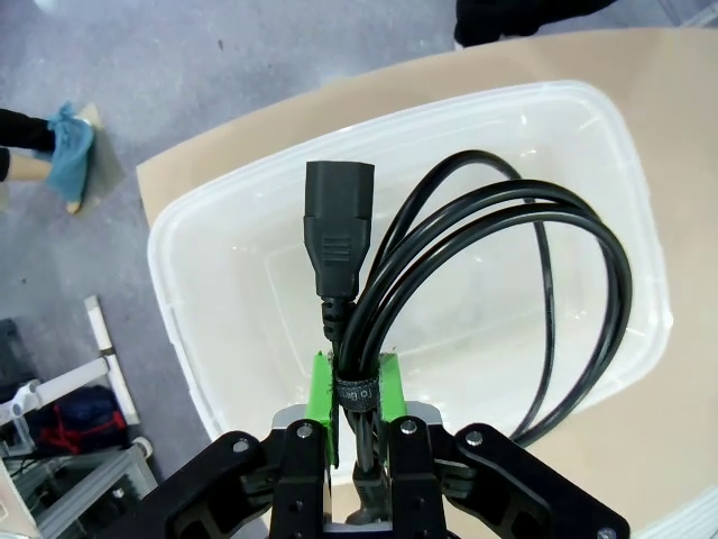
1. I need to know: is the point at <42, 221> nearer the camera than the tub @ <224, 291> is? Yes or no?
no
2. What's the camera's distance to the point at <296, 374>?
35.6 centimeters
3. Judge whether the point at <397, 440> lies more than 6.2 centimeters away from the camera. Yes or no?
yes
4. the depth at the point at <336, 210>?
12.6 centimeters
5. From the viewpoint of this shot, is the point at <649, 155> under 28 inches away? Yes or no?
yes
